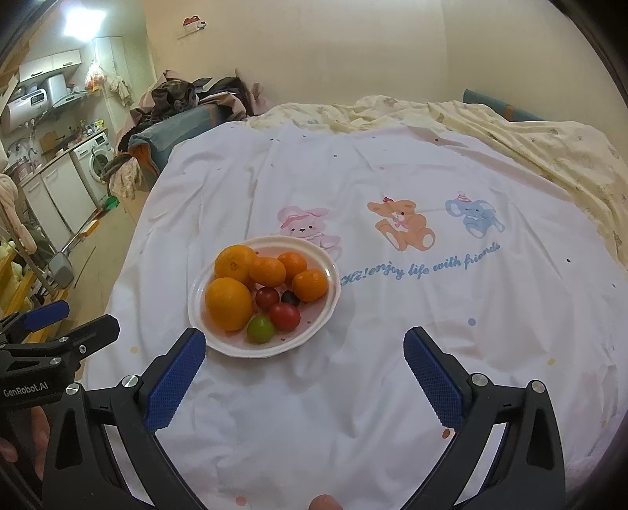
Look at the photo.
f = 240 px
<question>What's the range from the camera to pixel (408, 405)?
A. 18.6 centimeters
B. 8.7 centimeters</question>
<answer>A</answer>
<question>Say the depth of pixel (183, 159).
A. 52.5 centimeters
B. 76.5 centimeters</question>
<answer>A</answer>
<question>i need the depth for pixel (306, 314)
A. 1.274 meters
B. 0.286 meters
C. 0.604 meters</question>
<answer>B</answer>
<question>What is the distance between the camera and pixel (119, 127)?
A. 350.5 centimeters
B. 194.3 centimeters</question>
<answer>B</answer>
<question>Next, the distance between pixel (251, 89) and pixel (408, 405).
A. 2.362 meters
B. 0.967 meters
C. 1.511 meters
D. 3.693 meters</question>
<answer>C</answer>
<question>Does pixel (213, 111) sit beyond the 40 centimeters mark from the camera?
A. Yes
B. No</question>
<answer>A</answer>
